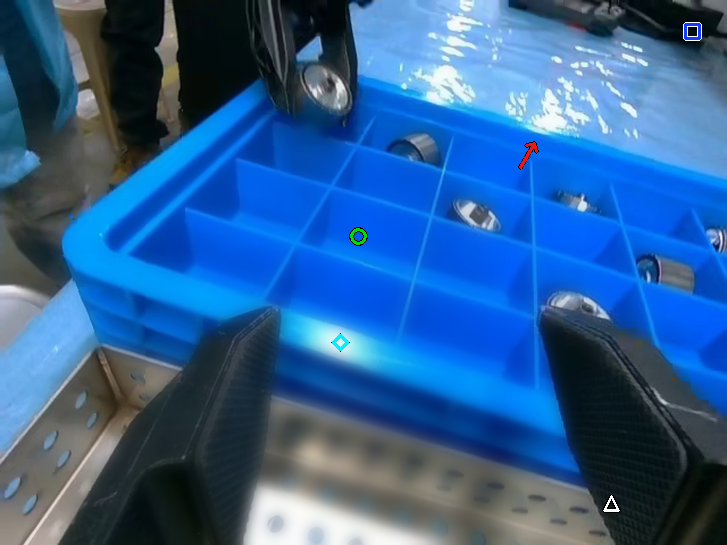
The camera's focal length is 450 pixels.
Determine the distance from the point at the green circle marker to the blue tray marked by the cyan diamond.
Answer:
The distance is about 11.1 centimetres.
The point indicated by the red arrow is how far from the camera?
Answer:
About 28.9 centimetres from the camera.
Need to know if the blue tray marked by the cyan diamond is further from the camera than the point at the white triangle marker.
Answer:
yes
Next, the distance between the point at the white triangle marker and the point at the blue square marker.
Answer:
Around 104.4 centimetres, point to point.
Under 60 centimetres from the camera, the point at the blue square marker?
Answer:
no
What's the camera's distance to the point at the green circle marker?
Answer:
Depth: 24.2 centimetres.
